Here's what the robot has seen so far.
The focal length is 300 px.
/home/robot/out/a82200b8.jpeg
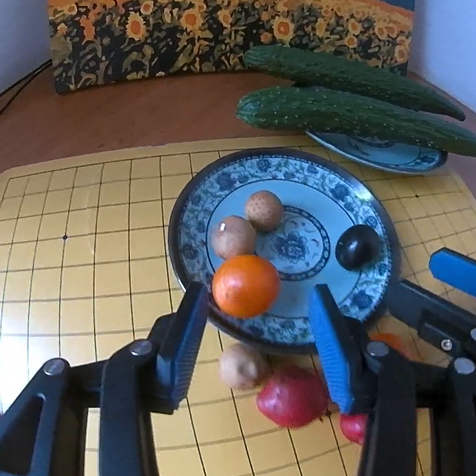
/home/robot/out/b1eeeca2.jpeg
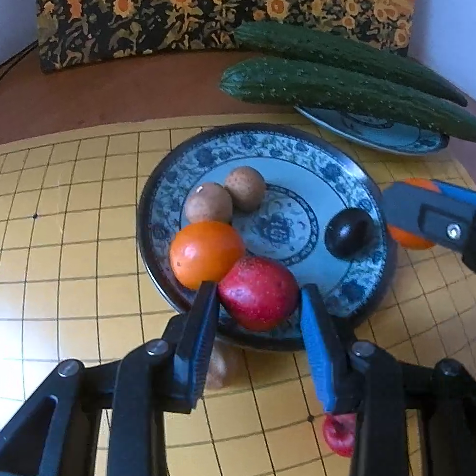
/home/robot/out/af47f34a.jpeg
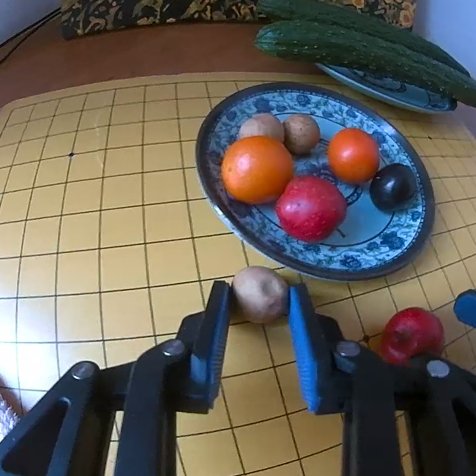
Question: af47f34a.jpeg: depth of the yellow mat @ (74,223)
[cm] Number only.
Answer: 13.7

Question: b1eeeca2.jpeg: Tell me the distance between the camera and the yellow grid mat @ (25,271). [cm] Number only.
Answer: 13.4

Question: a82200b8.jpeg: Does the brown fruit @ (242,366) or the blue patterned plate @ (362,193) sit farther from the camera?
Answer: blue patterned plate

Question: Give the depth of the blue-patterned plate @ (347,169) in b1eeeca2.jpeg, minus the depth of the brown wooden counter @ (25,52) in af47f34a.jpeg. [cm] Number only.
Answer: -3.2

